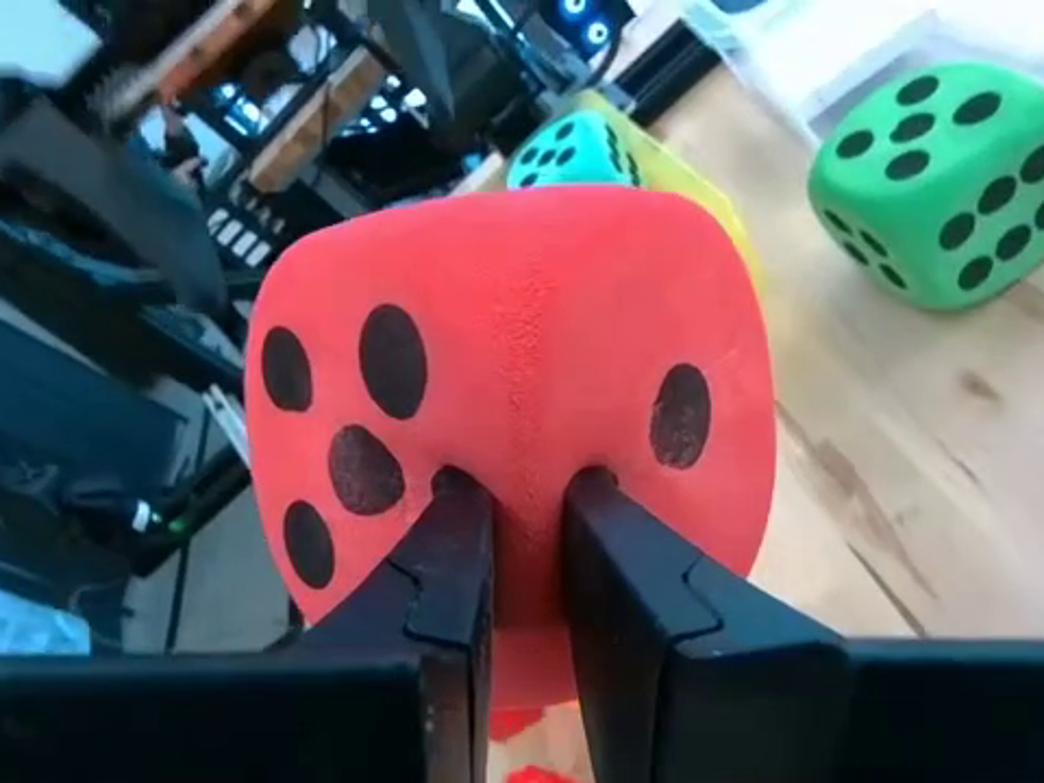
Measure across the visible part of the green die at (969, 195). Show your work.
True size ≈ 10.5 cm
Edge pixels: (876, 92), (1035, 267)
Size in the image = √((1035 − 876)² + (267 − 92)²) = 236 px
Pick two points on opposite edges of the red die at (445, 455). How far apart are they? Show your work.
True size ≈ 9.3 cm
Edge pixels: (253, 473), (773, 426)
Size in the image = √((773 − 253)² + (473 − 426)²) = 522 px
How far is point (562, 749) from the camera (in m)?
0.349
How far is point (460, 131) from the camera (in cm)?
56.4
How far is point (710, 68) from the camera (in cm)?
57.9
